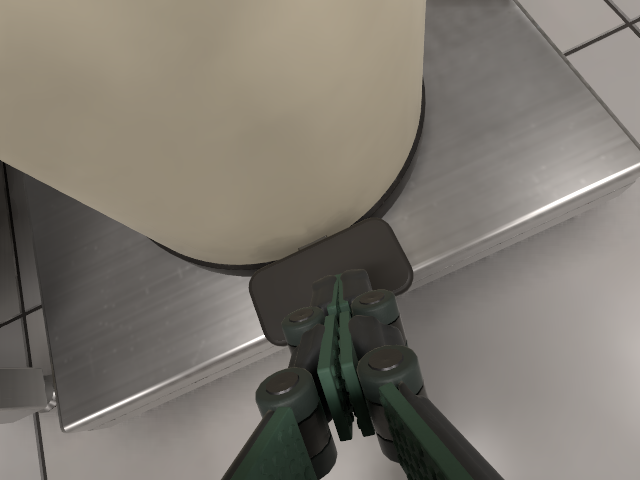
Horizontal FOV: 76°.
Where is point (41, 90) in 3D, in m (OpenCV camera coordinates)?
(-0.072, -0.039, 0.107)

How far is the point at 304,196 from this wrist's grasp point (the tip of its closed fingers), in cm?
6.6

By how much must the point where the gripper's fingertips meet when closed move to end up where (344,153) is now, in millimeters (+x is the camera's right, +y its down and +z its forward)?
(1, -71, 25)

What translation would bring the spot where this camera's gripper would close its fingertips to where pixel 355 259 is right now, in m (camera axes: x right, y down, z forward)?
(0.010, -0.019, 0.075)

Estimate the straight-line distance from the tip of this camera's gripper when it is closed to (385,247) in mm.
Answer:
83

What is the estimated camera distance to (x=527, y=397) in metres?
0.311

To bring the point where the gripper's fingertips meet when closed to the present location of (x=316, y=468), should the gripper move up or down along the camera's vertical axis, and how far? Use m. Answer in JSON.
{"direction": "down", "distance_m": 0.028}

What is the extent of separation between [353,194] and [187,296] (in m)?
0.153

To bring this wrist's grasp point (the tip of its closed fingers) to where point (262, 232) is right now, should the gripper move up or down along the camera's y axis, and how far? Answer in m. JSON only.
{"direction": "up", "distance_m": 0.035}

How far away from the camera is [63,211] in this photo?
0.353 metres

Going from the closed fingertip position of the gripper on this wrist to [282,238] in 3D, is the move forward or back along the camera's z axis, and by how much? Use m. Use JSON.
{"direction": "forward", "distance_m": 0.071}

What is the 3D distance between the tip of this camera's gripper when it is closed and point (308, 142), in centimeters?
7.2

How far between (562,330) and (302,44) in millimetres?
304

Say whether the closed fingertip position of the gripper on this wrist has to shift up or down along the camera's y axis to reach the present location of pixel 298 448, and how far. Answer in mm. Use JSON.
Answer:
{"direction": "down", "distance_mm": 19}

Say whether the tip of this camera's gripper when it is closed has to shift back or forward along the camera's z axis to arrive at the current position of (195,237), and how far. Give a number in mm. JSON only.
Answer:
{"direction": "forward", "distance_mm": 53}

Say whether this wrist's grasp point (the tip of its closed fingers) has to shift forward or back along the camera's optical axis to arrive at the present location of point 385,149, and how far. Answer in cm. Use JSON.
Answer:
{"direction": "forward", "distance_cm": 5.8}

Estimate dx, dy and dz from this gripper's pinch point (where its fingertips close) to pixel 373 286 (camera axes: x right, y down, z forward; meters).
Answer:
(0.020, -0.004, 0.068)

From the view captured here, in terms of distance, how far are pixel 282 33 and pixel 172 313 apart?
23.9 cm

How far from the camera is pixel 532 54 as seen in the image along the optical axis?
30.8 cm

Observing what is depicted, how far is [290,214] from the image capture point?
21.3 cm
